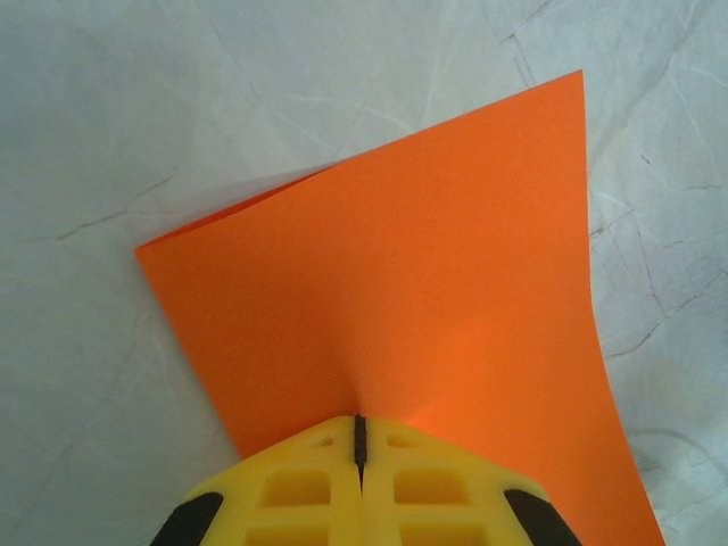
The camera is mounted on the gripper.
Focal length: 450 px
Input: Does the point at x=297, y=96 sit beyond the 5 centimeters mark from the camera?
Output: yes
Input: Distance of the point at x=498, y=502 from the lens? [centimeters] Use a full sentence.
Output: The depth at the point at x=498, y=502 is 6.1 centimeters.
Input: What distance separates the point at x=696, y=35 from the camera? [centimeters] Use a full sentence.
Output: The point at x=696, y=35 lies at roughly 11.5 centimeters from the camera.
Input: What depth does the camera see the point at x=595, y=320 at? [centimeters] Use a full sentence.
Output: Relative to the camera, the point at x=595, y=320 sits at a depth of 12.9 centimeters.
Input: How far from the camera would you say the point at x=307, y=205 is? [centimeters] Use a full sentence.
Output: The point at x=307, y=205 sits 7.5 centimeters from the camera.
